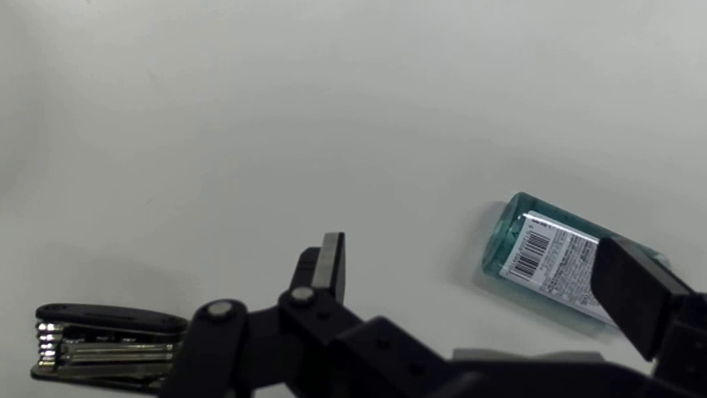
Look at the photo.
Need the closer of the spot at pixel x=641, y=233 and the spot at pixel x=41, y=228 to the camera. Tell me briefly.

The spot at pixel x=641, y=233, by the look of it.

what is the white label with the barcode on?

the label is on a see-through teal bottle lying on its side.

Checking: how far is the bottle at pixel x=549, y=259 from my camera right now? (Unit: centimetres) No need to be exact. Tell me briefly.

Estimated at 23 cm.

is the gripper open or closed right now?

it's open

At what distance from the camera does the spot at pixel x=26, y=72 appear? (Unit: centimetres) No need to be exact. Tell me briefly.

Somewhere near 30 cm.

Does the spot at pixel x=671, y=58 fall at a range of less than 17 cm from the camera?

no

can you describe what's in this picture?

a black robot gripper is over a pale grey-white surface, with a teal bottle lying on the right and a black folding multi-tool with metal bits at the lower left.

